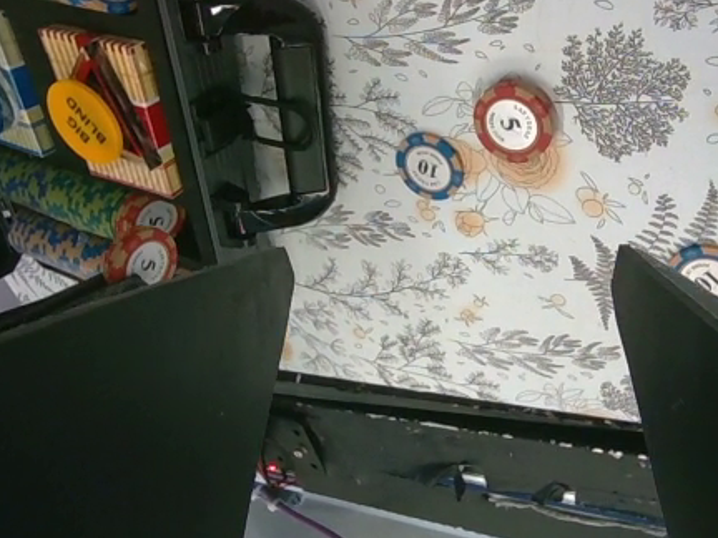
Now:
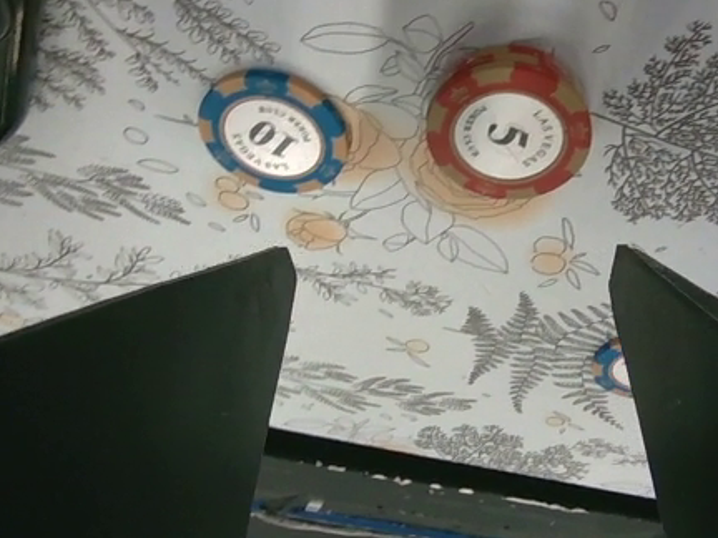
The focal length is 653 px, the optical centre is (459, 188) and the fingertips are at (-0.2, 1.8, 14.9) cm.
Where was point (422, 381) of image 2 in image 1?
[577, 333]
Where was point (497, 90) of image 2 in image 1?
[493, 102]
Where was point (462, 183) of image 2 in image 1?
[507, 159]
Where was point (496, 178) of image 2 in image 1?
[518, 150]
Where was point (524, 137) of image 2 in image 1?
[517, 122]
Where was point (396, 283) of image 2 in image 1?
[522, 248]
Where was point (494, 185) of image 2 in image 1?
[519, 154]
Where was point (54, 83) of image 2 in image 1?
[345, 172]
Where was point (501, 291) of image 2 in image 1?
[579, 238]
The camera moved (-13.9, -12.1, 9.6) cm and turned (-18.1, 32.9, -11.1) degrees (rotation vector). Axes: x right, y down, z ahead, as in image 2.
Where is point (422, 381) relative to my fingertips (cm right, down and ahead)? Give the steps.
Same point in image 1: (577, 333)
Lens distortion: small
With the camera's turn undone = (577, 333) rotated by (18.1, -32.9, 11.1) degrees = (175, 104)
Disparity in y = 104 − 381 = -277 px
Pixels from centre = 104 − 188 = -84 px
Depth = (focal length × move down − pixels from centre × move ahead) ÷ disparity = (653 × (-12.1) − (-84) × 9.6) ÷ (-277) = (-7901.3 − (-806.4)) ÷ (-277) = -7094.9 ÷ (-277) = 25.6 cm
Right of the camera = (x − centre x) × depth ÷ focal length = (422 − 459) × 25.6 ÷ 653 = -1.5 cm
Down from the camera = (y − centre y) × depth ÷ focal length = (381 − 188) × 25.6 ÷ 653 = 7.6 cm
Offset = (right, down, depth) − fingertips = (-1.5, 7.6, 25.6) − (-0.2, 1.8, 14.9) = (-1.3, 5.8, 10.7) cm
Between the fingers? no
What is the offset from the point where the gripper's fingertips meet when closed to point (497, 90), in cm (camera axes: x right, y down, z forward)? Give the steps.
Same point in image 1: (493, 102)
Lens distortion: small
With the camera's turn undone = (493, 102) rotated by (18.1, -32.9, 11.1) degrees = (110, -195)
Disparity in x = 110 − 497 = -387 px
Pixels from centre = 110 − 459 = -349 px
Depth = (focal length × move right − pixels from centre × move ahead) ÷ disparity = (653 × (-13.9) − (-349) × 9.6) ÷ (-387) = (-9076.7 − (-3350.4)) ÷ (-387) = -5726.3 ÷ (-387) = 14.8 cm
Right of the camera = (x − centre x) × depth ÷ focal length = (497 − 459) × 14.8 ÷ 653 = 0.9 cm
Down from the camera = (y − centre y) × depth ÷ focal length = (90 − 188) × 14.8 ÷ 653 = -2.2 cm
Offset = (right, down, depth) − fingertips = (0.9, -2.2, 14.8) − (-0.2, 1.8, 14.9) = (1.1, -4.0, -0.1) cm
Between the fingers? no
